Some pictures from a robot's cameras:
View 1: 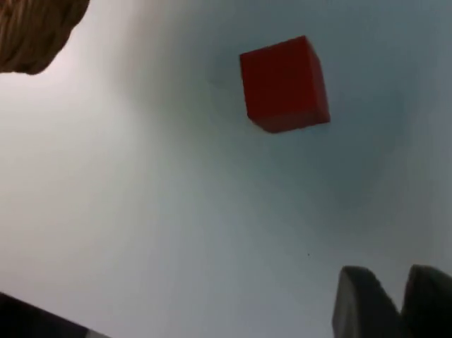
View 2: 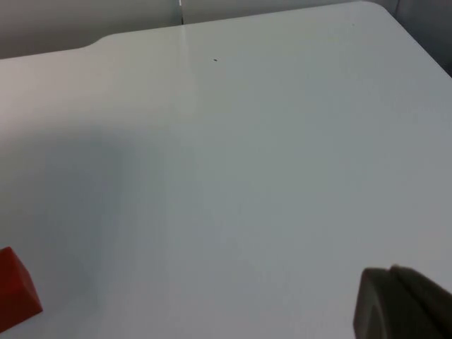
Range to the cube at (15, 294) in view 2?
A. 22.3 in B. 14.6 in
B. 14.6 in
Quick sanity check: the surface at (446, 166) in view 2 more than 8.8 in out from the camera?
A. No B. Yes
B. Yes
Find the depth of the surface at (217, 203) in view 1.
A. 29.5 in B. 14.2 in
B. 14.2 in
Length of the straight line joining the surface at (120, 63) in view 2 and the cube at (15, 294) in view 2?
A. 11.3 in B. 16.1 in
B. 16.1 in
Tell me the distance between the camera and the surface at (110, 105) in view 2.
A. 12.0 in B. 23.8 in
B. 23.8 in
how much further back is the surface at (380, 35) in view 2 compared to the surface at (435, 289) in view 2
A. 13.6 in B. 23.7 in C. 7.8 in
B. 23.7 in
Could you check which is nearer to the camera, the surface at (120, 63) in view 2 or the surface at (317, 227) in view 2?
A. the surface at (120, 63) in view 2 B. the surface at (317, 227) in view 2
B. the surface at (317, 227) in view 2
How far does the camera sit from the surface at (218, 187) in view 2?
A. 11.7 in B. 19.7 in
B. 19.7 in
